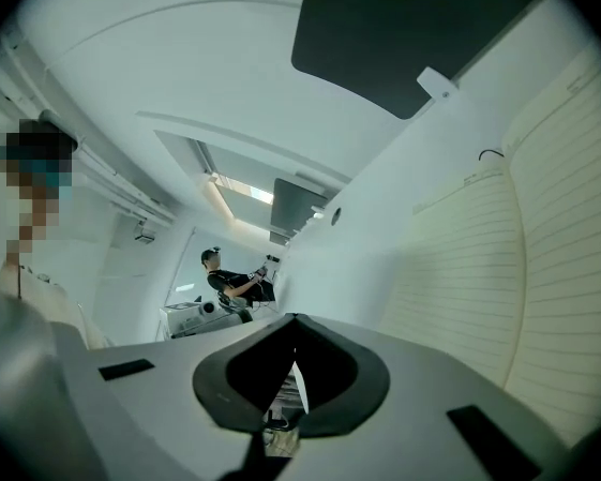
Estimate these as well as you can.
(1) Please report the distance between the lens and pixel (420,268).
(A) 0.19m
(B) 0.04m
(C) 0.09m
(D) 0.39m
Solution: A
(2) What's the camera depth reading for pixel (221,156)?
(A) 1.01m
(B) 2.09m
(C) 8.87m
(D) 4.30m
Solution: A
(3) Which object, pixel (248,253) or pixel (419,138), has more distance to the camera?
(A) pixel (248,253)
(B) pixel (419,138)
Solution: A
(4) Pixel (221,156) to pixel (160,299), how far?
(A) 2.74m
(B) 5.49m
Solution: A
(5) Depth of pixel (167,275) from the viewer?
(A) 2.25m
(B) 3.16m
Solution: A
